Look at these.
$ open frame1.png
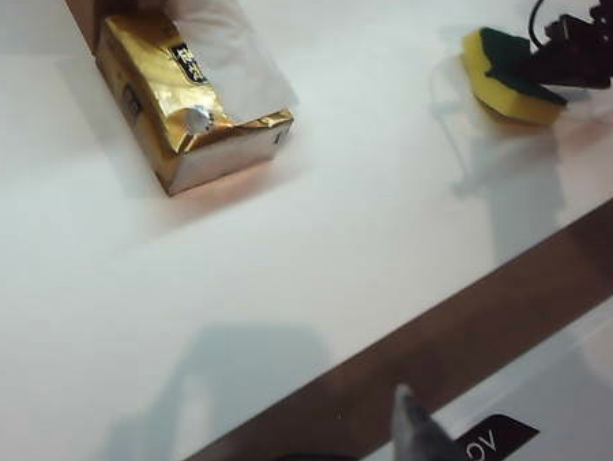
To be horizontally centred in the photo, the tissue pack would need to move right.
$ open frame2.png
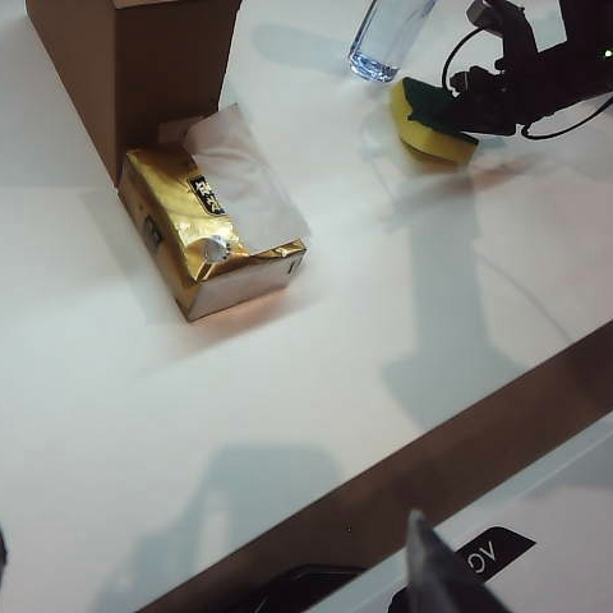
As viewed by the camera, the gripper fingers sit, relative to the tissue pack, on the right.
